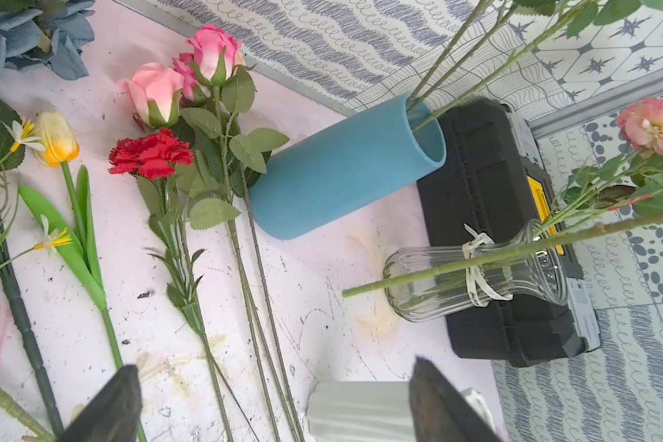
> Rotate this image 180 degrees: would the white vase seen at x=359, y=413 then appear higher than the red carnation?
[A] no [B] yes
B
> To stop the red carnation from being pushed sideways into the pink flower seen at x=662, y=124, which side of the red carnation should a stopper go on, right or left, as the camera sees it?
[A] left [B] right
B
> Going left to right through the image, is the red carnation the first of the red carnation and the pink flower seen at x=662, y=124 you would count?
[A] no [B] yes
B
